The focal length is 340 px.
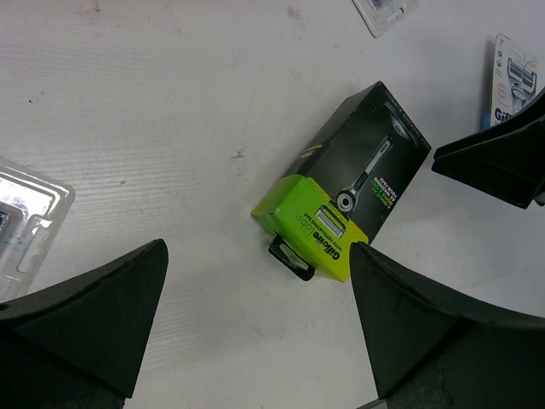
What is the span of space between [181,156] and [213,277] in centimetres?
11.4

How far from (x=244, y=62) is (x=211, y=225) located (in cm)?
16.5

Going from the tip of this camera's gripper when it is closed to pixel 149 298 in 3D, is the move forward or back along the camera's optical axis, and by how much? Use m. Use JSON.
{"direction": "back", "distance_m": 0.020}

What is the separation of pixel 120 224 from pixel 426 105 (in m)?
0.40

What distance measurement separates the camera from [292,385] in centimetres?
33.9

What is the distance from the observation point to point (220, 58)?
32.2 cm

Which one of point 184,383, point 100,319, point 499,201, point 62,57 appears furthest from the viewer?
point 499,201

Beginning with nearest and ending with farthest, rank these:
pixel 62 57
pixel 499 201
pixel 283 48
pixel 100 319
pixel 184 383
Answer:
pixel 100 319 < pixel 62 57 < pixel 184 383 < pixel 283 48 < pixel 499 201

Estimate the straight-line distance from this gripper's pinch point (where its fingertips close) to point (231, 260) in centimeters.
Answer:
17.5

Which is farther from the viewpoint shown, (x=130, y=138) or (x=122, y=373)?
(x=130, y=138)

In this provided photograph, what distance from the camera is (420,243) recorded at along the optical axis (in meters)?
0.42

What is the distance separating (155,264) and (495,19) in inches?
24.88

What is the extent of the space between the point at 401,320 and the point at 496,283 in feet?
1.64

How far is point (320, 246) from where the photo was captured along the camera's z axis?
0.30 metres

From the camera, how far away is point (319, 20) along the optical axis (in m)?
0.37

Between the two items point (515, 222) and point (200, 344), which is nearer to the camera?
point (200, 344)

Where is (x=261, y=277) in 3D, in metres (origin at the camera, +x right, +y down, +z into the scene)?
(-0.010, 0.068, 0.330)

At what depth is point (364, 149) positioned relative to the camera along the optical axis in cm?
32.3

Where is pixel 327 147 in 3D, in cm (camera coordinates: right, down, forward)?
(5.2, -5.5, 30.6)

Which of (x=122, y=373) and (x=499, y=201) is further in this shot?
(x=499, y=201)

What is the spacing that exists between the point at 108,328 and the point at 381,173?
291mm

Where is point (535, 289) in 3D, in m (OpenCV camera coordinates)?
(0.420, 0.128, 0.526)

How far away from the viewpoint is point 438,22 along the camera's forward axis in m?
0.46

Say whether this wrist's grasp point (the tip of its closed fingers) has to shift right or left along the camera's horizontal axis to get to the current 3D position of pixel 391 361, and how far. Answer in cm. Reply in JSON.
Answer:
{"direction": "right", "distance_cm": 4.1}

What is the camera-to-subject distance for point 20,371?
0.209 ft

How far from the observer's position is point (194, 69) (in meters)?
0.31

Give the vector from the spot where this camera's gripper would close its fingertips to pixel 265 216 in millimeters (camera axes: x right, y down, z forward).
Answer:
(0, -9, 153)
